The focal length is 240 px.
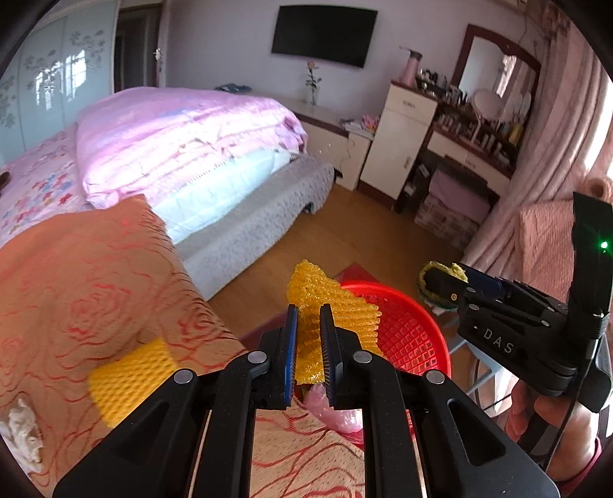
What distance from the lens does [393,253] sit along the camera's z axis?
1.189 meters

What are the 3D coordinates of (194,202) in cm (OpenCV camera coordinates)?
(-33.7, -16.0, 64.6)

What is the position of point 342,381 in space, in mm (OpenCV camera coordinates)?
(12, 41, 70)

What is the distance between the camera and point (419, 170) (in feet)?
4.571

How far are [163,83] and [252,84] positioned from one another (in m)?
2.073

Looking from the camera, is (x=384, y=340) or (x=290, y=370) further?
(x=384, y=340)

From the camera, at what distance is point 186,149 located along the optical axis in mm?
562

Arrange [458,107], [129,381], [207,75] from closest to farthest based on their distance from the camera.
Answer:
[129,381], [458,107], [207,75]

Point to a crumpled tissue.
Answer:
(23, 433)

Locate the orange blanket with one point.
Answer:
(96, 276)

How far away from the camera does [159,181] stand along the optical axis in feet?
1.733

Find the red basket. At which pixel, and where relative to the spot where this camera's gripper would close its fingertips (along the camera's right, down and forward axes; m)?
(418,333), offset (0.151, 0.071, 0.152)

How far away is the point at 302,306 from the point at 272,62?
7.862ft

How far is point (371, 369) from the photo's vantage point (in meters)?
0.069

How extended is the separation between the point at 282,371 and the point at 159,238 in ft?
0.791

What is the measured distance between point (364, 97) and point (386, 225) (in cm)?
100.7

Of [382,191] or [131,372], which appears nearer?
[131,372]

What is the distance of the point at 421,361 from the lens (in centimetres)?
26.9

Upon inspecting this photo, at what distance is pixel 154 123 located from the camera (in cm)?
51.2

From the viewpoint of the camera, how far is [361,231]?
1257 millimetres
